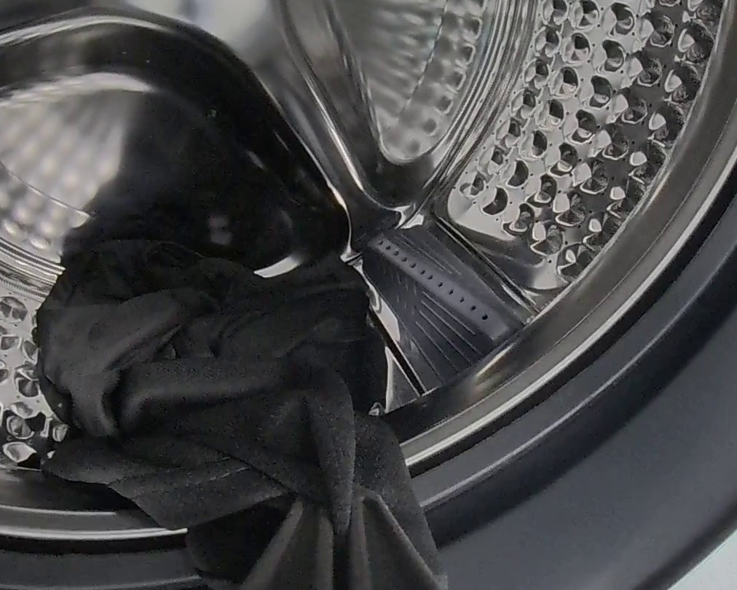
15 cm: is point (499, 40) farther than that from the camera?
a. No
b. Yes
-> b
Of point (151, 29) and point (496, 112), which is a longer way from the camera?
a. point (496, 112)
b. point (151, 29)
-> a
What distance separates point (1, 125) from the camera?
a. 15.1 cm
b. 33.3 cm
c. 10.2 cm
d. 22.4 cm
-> a
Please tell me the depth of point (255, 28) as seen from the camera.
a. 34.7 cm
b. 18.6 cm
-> b
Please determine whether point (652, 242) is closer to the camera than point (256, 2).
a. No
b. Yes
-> b
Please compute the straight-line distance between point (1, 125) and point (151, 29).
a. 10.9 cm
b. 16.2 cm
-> a
